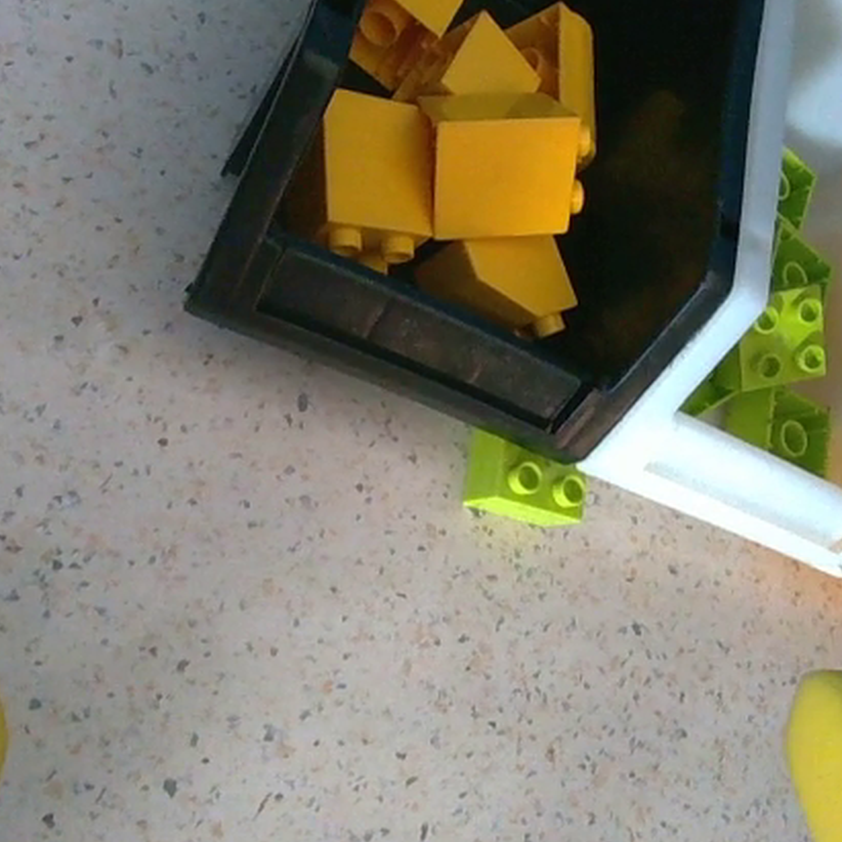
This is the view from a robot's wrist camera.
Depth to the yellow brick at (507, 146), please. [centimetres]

The yellow brick at (507, 146) sits about 21.3 cm away.

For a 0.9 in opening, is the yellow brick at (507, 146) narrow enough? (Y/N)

N

